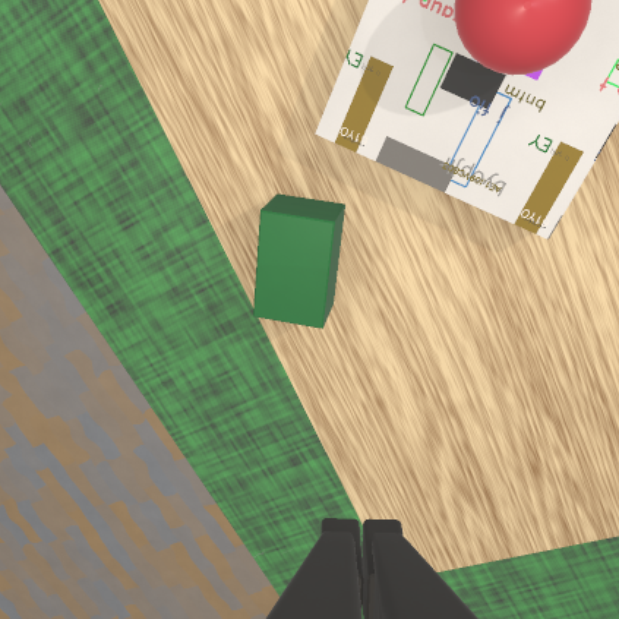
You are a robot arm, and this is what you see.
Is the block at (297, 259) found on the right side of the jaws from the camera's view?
no
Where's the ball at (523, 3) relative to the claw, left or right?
Easy: right.
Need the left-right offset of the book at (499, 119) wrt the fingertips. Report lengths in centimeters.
Just about 7.6 centimeters to the right.
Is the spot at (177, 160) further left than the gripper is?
yes
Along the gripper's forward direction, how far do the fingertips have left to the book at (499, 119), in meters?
Still 0.184 meters.
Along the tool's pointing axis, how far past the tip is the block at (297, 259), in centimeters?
20.1 centimeters ahead.
